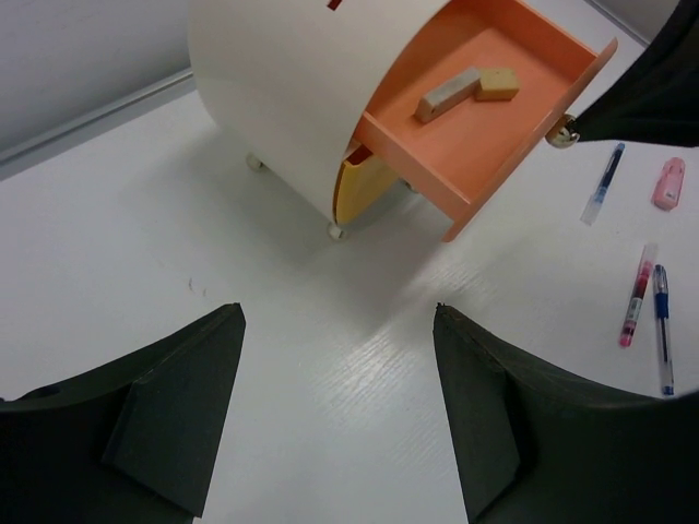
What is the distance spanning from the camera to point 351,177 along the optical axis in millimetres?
309

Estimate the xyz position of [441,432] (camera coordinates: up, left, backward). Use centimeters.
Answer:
(-16.0, -8.3, -40.0)

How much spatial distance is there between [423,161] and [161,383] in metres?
0.215

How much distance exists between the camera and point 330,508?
365 mm

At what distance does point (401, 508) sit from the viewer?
0.371 m

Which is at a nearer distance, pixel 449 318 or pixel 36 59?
pixel 449 318

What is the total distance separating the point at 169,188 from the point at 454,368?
43.1 centimetres

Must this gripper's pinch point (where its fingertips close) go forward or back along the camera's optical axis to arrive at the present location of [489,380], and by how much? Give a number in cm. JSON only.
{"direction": "back", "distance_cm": 5.9}

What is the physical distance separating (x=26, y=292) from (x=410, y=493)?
0.405m

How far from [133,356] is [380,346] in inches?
13.51

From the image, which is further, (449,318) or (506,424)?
(449,318)

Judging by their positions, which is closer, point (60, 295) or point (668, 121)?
point (668, 121)

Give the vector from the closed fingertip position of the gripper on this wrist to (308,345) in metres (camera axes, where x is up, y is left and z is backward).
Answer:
(-0.062, 0.037, -0.269)

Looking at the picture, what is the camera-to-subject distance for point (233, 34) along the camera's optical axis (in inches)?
11.67

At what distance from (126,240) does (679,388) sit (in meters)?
0.598

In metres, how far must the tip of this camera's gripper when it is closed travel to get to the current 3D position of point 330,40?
0.195

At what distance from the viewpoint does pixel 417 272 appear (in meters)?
0.463

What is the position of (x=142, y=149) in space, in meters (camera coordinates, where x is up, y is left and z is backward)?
(0.129, 0.240, -0.483)

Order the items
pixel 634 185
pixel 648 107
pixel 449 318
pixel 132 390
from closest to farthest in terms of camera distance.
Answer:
pixel 132 390, pixel 449 318, pixel 648 107, pixel 634 185

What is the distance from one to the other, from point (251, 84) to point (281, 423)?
0.286m

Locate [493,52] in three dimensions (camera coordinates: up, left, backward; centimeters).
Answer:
(17.3, -11.5, -35.1)

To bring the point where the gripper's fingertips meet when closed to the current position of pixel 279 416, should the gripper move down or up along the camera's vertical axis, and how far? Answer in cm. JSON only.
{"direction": "down", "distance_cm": 12.2}

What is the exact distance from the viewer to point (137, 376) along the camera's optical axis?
86 mm

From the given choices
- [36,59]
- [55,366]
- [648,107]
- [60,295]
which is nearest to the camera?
[648,107]

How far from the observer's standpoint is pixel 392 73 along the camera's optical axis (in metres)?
0.319

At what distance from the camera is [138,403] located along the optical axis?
80 millimetres

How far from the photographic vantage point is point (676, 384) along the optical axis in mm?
446
